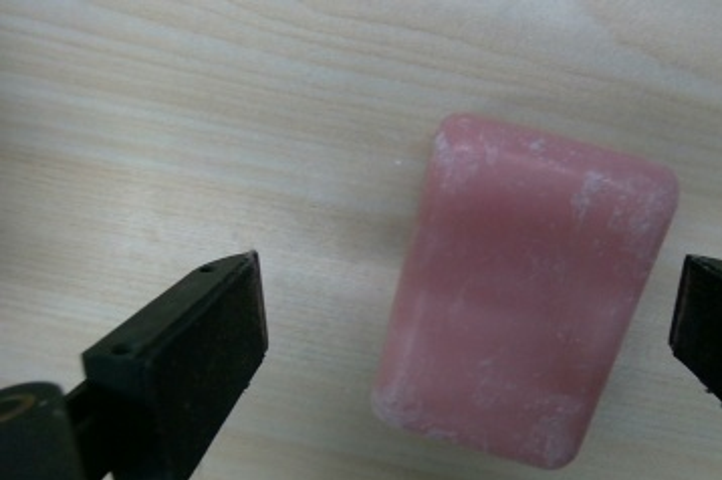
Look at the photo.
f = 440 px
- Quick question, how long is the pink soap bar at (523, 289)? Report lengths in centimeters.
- ~7.3cm
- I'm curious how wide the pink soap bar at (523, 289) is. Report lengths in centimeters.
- ~5.0cm
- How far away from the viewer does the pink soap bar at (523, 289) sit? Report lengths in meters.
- ~0.093m
